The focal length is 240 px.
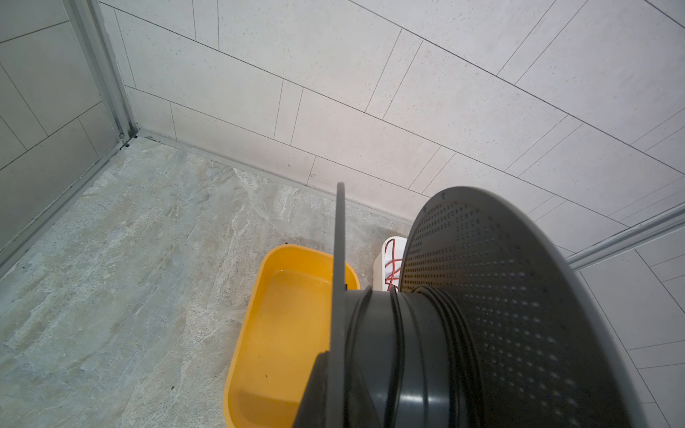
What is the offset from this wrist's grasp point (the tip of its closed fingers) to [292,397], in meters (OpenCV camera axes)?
(-0.053, 0.171, 0.242)

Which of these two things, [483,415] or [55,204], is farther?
[55,204]

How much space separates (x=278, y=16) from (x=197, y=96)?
21.5 cm

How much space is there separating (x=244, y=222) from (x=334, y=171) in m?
0.23

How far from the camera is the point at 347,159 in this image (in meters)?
0.54

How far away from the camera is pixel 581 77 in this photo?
381 millimetres

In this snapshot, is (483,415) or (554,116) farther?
(554,116)

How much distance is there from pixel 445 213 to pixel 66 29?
59.0cm

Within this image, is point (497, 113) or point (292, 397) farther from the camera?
point (497, 113)

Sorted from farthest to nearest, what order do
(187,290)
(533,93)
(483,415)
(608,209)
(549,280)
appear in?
1. (608,209)
2. (533,93)
3. (187,290)
4. (483,415)
5. (549,280)

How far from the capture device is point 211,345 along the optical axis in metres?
0.34

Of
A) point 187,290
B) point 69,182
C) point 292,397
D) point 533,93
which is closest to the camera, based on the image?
point 292,397

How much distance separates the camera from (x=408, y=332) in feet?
0.35

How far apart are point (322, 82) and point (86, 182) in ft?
1.48

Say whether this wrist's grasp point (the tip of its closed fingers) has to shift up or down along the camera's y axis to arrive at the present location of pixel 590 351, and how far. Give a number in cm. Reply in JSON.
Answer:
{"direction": "up", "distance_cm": 2.3}

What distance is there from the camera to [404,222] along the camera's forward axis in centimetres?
63.5

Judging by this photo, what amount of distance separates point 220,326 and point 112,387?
0.13 meters

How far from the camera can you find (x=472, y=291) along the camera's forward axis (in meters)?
0.10

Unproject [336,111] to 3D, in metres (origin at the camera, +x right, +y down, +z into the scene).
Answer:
(0.012, -0.211, 0.463)

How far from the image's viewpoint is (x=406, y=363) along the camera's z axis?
0.10 metres

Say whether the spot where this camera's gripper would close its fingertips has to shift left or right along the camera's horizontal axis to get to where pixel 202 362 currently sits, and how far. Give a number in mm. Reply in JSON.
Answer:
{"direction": "left", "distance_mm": 175}

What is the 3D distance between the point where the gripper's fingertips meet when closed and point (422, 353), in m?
0.04

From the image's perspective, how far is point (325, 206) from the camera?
557 mm

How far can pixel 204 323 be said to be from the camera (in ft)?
1.16

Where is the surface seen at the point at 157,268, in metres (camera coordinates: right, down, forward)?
(-0.269, 0.058, 0.372)

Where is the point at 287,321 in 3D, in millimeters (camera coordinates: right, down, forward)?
(-70, 142, 387)

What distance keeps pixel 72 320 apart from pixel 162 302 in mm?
97
